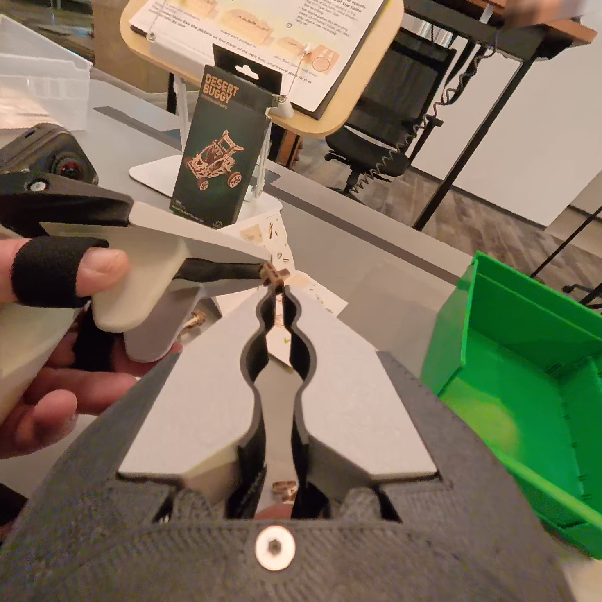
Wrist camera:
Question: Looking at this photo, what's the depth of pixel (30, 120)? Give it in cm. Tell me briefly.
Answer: The distance between the lens and pixel (30, 120) is 49.7cm.

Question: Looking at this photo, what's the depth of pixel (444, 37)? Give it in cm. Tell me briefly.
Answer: The distance between the lens and pixel (444, 37) is 288.8cm.

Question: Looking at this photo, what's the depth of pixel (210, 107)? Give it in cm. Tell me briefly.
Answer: The distance between the lens and pixel (210, 107) is 41.4cm.

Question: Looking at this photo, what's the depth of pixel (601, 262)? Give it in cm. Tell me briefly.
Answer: The distance between the lens and pixel (601, 262) is 423.0cm.

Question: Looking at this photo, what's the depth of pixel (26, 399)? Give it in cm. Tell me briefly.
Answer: The distance between the lens and pixel (26, 399) is 14.2cm.

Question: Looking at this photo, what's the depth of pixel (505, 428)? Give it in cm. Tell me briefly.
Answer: The distance between the lens and pixel (505, 428) is 37.8cm.

